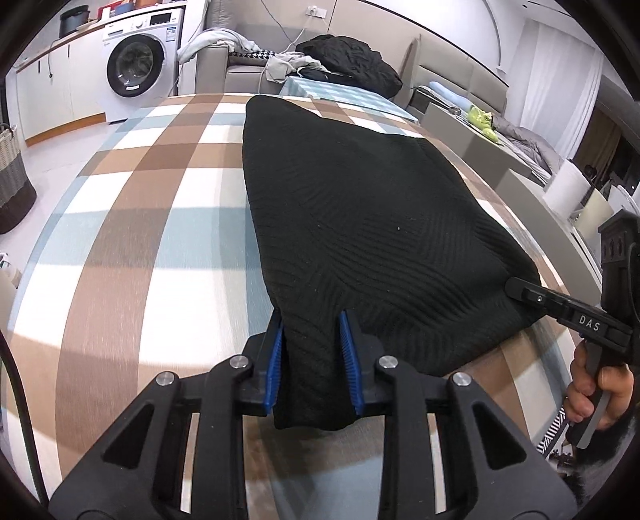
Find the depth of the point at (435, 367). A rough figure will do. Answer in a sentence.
The depth is 13 cm.

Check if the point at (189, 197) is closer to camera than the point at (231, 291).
No.

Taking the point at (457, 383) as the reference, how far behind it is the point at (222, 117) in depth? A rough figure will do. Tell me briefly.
30 cm.

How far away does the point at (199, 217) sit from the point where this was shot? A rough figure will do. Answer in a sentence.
I'd estimate 20 cm.

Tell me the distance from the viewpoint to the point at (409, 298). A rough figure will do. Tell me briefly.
Maybe 16 cm.

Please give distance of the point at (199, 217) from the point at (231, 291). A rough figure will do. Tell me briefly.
Straight line: 8 cm.

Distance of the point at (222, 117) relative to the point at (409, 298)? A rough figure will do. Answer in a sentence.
They're about 40 cm apart.

